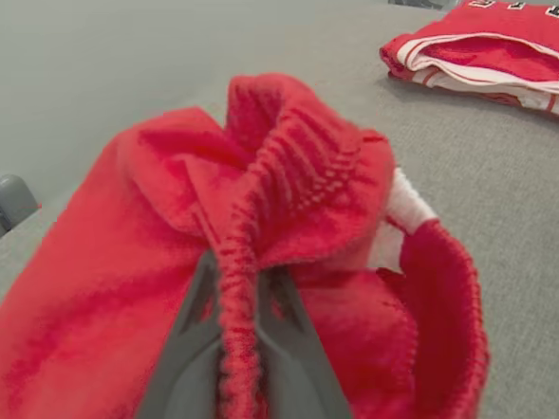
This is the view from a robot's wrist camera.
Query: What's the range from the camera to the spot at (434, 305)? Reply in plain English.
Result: As far as I can tell, the spot at (434, 305) is 14.2 centimeters from the camera.
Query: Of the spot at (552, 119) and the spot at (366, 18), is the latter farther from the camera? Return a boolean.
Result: true
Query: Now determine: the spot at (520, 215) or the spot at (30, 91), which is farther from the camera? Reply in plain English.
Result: Between the spot at (520, 215) and the spot at (30, 91), the one lying at greater depth is the spot at (30, 91).
